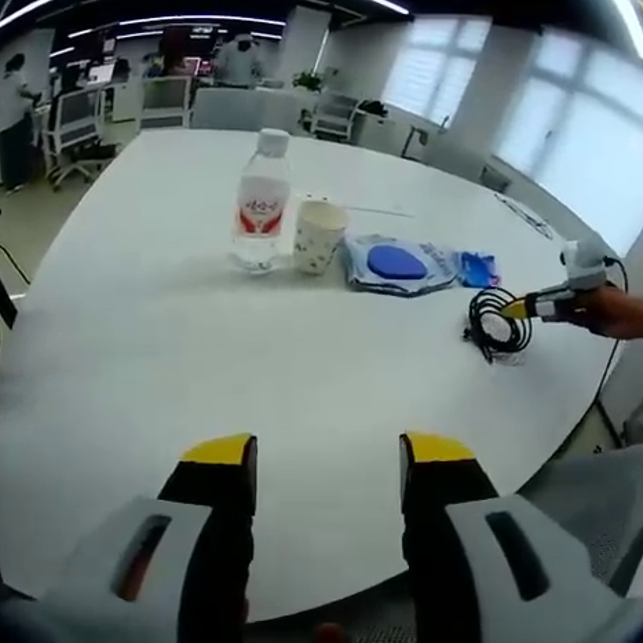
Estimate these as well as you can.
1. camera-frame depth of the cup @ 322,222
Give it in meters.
0.34 meters
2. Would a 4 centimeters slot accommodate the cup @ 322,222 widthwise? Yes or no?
no
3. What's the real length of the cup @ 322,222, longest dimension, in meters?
0.09 meters
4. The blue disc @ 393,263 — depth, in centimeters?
44 centimeters
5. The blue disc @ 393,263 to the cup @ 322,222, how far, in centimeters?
15 centimeters
